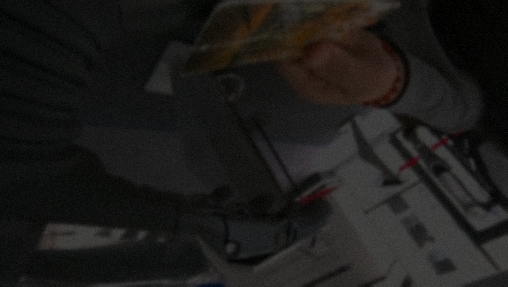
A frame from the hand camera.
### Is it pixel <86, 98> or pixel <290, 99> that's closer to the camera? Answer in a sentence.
In the comparison between pixel <86, 98> and pixel <290, 99>, the closer to the camera is pixel <86, 98>.

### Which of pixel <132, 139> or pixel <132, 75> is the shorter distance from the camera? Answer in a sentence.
In the comparison between pixel <132, 139> and pixel <132, 75>, the closer to the camera is pixel <132, 75>.

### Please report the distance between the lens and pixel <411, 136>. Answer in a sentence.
From the lens, pixel <411, 136> is about 5.4 feet away.

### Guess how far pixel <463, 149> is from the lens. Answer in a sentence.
From the lens, pixel <463, 149> is about 4.8 feet away.

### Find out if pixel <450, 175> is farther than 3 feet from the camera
yes

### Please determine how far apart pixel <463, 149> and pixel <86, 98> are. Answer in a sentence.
From pixel <463, 149> to pixel <86, 98> it is 6.7 feet.

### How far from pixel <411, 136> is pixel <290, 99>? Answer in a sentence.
Pixel <411, 136> lies at a distance from pixel <290, 99> of about 3.3 feet.

